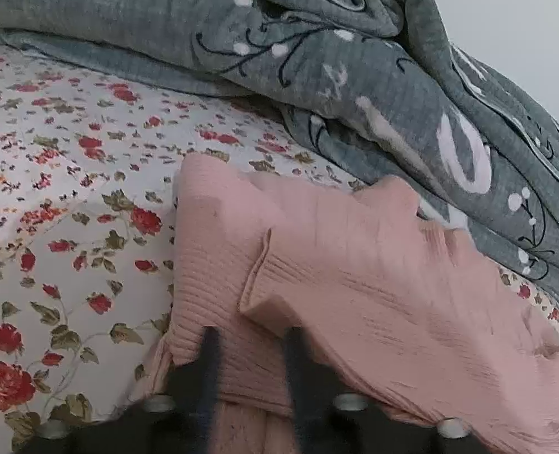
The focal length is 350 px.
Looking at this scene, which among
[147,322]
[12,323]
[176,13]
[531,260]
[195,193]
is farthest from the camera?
[531,260]

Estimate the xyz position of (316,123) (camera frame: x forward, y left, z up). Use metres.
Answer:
(0.342, -0.038, 0.106)

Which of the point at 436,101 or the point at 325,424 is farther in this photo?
the point at 436,101

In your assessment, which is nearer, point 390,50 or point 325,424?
point 325,424

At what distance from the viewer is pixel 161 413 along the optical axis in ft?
0.229

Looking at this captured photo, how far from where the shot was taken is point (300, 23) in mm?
287

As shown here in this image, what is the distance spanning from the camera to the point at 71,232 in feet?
0.503

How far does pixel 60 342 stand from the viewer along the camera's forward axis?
4.40 inches

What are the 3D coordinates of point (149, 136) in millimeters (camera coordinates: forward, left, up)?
(262, 105, 75)

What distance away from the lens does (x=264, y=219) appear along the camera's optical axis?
178mm

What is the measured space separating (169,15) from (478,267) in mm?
379

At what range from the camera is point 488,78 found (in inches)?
16.21

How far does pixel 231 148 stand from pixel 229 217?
0.465 feet

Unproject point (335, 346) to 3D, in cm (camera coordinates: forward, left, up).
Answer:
(13.2, -2.3, -4.8)

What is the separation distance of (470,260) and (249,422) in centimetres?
27.5

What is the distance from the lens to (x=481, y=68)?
0.424 meters

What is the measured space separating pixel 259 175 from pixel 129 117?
12.8 cm

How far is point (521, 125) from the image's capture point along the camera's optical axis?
33.8cm

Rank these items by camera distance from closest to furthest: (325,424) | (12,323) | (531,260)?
(325,424) → (12,323) → (531,260)

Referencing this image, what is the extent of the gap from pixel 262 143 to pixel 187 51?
120 millimetres

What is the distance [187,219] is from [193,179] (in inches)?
1.20

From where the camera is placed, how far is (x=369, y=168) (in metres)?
0.341

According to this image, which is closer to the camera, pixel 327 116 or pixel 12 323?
pixel 12 323
